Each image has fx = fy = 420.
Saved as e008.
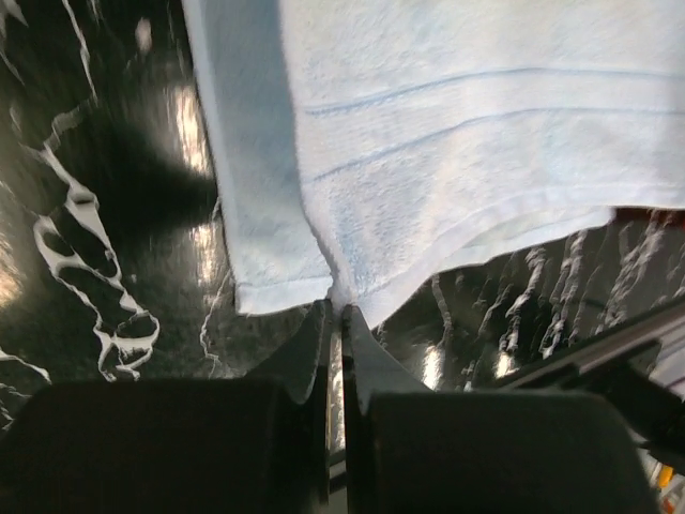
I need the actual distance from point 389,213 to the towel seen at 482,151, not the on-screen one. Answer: 7.5 centimetres
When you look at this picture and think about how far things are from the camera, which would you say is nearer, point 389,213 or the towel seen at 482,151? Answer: point 389,213
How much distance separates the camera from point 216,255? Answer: 19.4 centimetres
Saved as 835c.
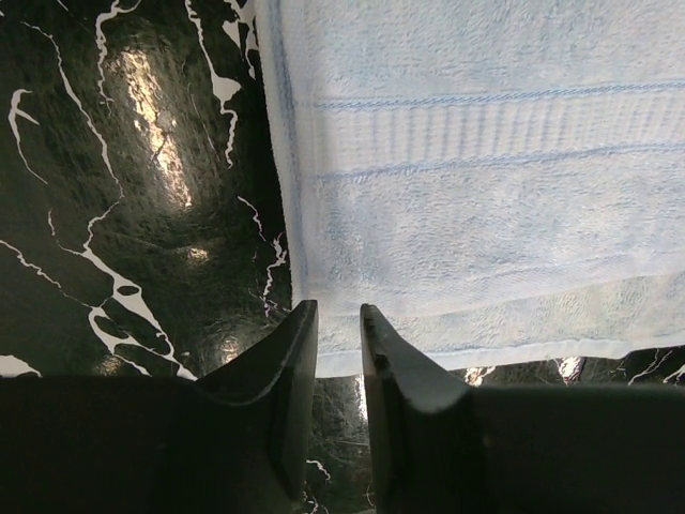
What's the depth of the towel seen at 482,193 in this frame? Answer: 15.4 centimetres
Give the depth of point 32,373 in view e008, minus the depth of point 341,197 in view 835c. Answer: 2.9 centimetres
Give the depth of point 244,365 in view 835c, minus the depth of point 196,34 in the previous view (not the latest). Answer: -6.9 centimetres
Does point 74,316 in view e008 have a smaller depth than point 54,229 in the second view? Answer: no
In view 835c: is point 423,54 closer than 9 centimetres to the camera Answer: no
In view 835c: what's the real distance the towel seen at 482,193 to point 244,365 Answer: 10.9 centimetres
